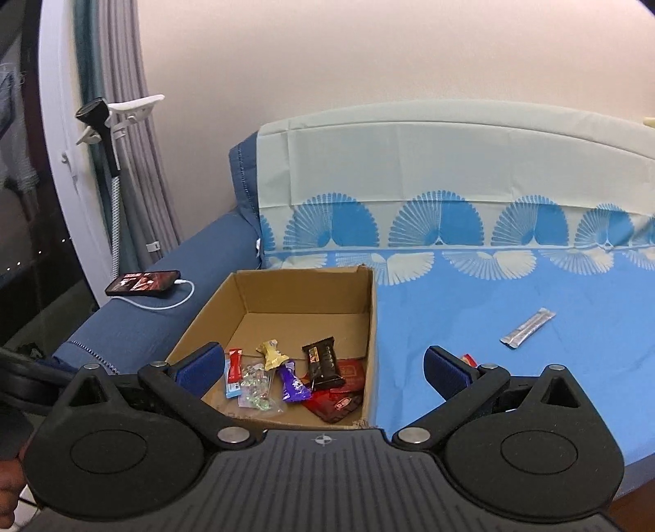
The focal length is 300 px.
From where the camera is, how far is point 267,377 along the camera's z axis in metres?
0.45

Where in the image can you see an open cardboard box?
(369, 311)

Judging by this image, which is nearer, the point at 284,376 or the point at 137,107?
the point at 284,376

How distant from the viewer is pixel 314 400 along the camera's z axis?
0.40 metres

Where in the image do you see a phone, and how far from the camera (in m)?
(143, 283), 0.496 m

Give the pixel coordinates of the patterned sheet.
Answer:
(532, 286)

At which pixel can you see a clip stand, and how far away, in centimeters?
[109, 122], 62.8 centimeters

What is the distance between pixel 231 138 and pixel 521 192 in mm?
925

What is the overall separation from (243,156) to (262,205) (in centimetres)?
15.6

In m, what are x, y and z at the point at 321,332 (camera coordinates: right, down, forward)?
(-0.011, 0.102, 0.551)

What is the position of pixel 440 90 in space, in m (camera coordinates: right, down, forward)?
(0.334, -0.550, 0.740)

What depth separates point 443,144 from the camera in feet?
2.30

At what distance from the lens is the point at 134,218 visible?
85.9cm

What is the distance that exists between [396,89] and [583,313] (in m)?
0.77

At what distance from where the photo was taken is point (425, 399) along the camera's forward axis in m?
0.42

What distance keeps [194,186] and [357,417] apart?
1.02m

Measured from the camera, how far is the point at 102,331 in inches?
15.34

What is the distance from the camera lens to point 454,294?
0.63 meters

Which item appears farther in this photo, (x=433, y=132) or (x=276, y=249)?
(x=276, y=249)

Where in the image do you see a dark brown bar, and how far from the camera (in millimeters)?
(323,363), 447 millimeters

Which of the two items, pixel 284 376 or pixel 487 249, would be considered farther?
pixel 487 249

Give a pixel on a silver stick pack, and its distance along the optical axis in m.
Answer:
[527, 328], 0.484 m

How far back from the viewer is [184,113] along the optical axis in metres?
0.92
